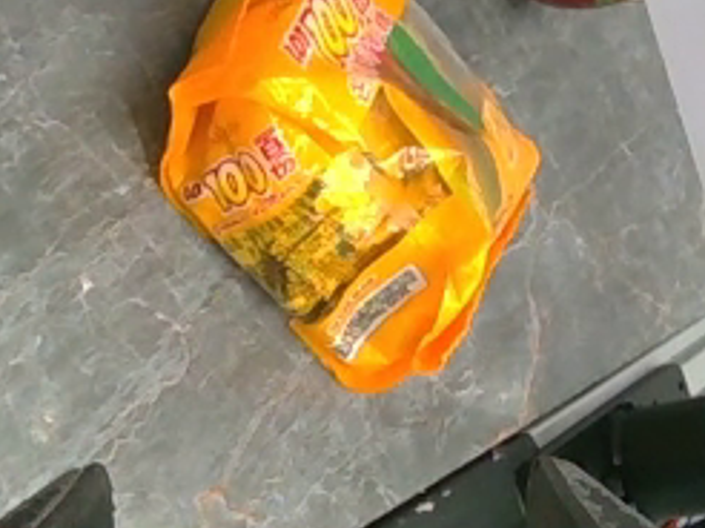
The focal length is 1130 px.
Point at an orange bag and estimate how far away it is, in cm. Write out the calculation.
Location: (342, 150)
Edges: (212, 8), (480, 295)
Span in pixels = sqrt((480 - 212)^2 + (295 - 8)^2) = 393 px
Real span ≈ 14.3 cm
Depth = focal length * real span / span in pixels = 1130 * 14.3 / 393 = 41.1 cm
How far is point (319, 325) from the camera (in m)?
0.43
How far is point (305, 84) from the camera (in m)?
0.39
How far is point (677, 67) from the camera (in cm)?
83.3
